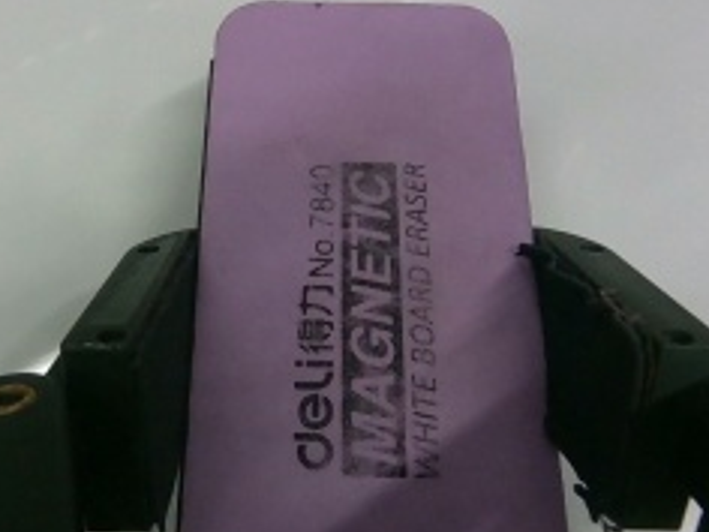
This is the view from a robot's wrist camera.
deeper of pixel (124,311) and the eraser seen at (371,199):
The eraser seen at (371,199).
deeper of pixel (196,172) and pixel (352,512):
Pixel (196,172).
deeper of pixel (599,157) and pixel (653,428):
Pixel (599,157).
